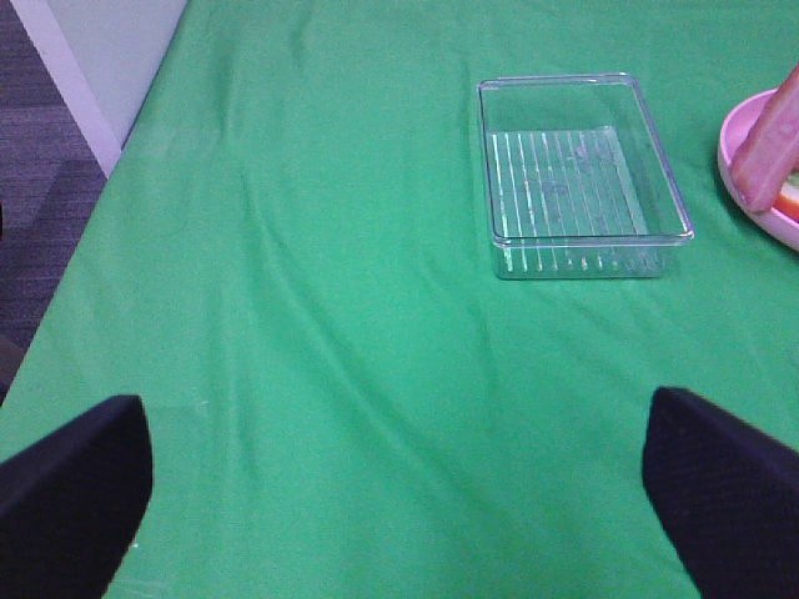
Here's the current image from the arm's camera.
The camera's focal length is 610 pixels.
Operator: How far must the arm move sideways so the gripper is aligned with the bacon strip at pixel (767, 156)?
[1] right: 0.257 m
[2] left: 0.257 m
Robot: 1
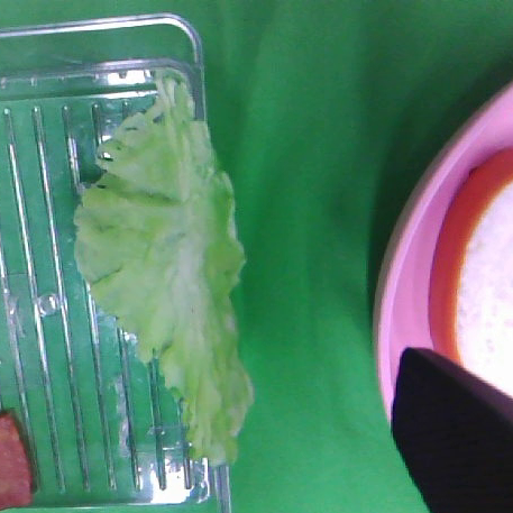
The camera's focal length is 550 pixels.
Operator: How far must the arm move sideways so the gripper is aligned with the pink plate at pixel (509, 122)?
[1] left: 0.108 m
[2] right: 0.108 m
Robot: 2
